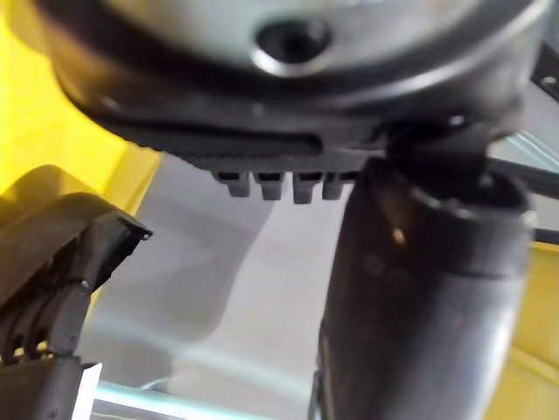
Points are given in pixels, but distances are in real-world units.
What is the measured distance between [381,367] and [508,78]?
59 mm

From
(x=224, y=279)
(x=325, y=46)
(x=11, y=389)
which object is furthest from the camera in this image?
(x=224, y=279)

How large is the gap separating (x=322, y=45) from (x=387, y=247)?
0.04 meters

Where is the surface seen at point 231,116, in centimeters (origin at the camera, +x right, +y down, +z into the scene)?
(-1.2, -2.1, 5.0)

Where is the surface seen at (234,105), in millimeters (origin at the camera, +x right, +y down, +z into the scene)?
(-11, -22, 49)

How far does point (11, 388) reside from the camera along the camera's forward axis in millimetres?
143

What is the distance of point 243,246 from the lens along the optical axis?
2.015 ft

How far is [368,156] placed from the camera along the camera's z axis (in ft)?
0.20

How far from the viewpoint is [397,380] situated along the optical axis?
5.3 cm

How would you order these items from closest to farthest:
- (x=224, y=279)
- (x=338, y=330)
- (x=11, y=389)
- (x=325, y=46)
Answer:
(x=325, y=46) < (x=338, y=330) < (x=11, y=389) < (x=224, y=279)

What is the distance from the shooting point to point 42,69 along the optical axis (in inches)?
5.96

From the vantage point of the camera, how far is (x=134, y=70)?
0.05 meters

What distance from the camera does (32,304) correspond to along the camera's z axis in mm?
167

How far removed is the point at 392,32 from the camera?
0.04 meters

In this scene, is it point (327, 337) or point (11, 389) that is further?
point (11, 389)

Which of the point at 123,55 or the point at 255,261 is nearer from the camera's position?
the point at 123,55

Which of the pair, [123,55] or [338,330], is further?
[338,330]

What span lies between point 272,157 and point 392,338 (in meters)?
0.05

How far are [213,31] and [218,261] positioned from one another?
0.60 meters

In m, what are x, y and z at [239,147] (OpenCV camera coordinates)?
(-0.012, -0.017, 0.059)

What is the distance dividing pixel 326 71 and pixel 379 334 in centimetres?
5.1

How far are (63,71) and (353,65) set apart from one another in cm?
5.3

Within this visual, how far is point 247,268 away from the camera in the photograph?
24.22 inches
